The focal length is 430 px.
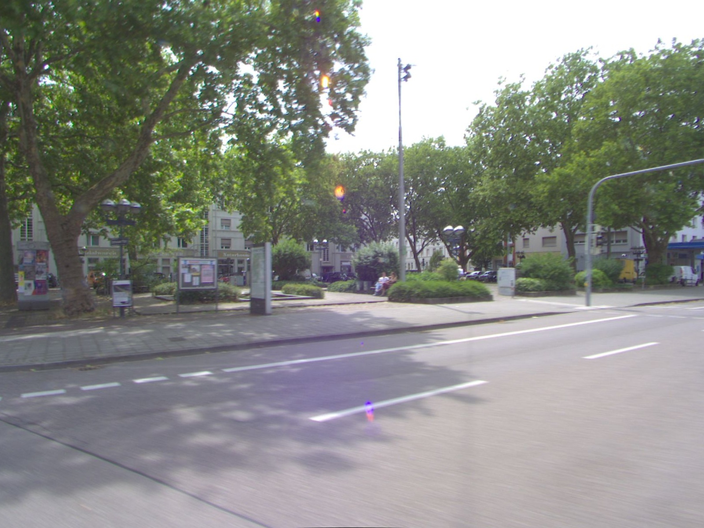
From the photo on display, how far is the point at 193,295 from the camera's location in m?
19.0

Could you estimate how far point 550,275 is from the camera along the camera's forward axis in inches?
1009

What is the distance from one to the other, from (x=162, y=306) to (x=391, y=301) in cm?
1060

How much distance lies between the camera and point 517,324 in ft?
45.8

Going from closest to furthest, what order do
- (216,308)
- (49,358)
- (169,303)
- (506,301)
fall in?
(49,358), (216,308), (169,303), (506,301)

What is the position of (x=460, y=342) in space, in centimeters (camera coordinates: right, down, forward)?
(260, 182, 1032)

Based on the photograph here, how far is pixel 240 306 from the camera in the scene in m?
17.9

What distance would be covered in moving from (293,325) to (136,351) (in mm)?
4589

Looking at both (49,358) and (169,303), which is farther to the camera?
(169,303)

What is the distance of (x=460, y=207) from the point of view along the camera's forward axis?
204 ft

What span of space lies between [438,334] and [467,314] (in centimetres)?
414

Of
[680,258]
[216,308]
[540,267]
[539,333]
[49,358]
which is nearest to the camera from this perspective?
[49,358]

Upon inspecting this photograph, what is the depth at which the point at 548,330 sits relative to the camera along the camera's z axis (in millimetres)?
12452

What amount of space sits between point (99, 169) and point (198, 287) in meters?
11.4

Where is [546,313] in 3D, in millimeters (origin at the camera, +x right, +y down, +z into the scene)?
(7360, 1817, 16368)

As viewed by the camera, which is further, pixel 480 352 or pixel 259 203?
pixel 259 203

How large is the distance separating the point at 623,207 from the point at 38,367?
42.4m

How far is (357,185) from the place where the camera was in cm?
5155

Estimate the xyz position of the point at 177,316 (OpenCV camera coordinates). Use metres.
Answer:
(-5.98, 1.72, 14.73)

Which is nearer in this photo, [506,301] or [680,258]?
[506,301]

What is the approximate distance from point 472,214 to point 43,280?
45704mm

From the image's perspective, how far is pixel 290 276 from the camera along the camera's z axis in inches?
1366

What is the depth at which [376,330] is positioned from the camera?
38.7ft
